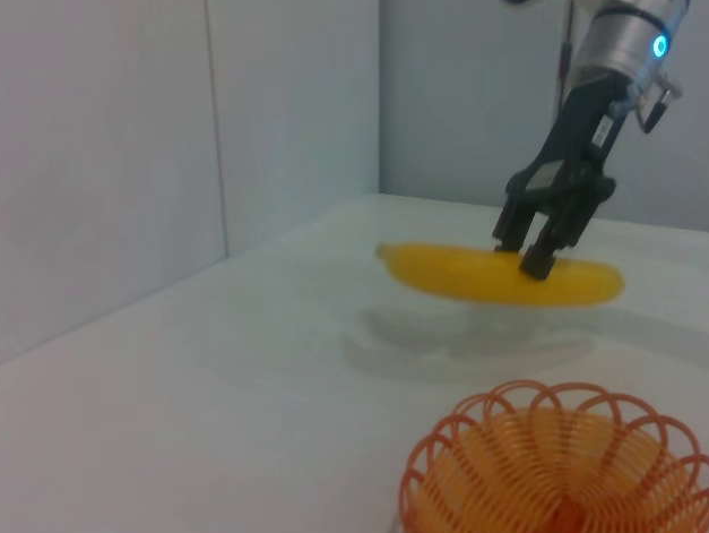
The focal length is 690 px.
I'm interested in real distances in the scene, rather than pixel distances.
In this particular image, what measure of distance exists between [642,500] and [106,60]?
485 mm

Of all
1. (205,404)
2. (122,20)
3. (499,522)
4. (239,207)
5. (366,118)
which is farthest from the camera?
(366,118)

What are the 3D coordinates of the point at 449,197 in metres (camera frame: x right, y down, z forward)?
(0.141, -0.102, 1.024)

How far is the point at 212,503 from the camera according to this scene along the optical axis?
0.368 m

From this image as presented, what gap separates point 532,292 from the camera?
499 mm

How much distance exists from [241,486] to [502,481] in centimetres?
14.1

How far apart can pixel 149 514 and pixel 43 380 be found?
18.3cm

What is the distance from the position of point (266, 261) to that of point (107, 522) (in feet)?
1.345

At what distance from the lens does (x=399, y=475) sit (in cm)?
39.0

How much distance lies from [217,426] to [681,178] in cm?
70.2

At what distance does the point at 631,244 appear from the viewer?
0.794 m

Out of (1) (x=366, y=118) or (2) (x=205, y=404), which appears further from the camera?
(1) (x=366, y=118)

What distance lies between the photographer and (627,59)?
49.3 centimetres

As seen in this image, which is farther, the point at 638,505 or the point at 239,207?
the point at 239,207

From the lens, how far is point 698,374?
0.504 metres

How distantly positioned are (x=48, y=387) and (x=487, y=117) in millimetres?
688

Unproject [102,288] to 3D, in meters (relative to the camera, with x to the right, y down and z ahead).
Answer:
(-0.215, 0.018, 0.589)

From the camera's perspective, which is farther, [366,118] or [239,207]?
[366,118]

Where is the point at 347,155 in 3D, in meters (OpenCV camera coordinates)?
(-0.009, -0.153, 0.949)

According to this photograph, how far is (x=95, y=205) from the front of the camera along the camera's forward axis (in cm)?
56.6

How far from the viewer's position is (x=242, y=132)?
72.8 cm

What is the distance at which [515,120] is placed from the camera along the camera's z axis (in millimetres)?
947

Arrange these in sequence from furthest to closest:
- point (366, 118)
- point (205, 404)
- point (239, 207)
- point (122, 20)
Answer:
point (366, 118) > point (239, 207) > point (122, 20) > point (205, 404)
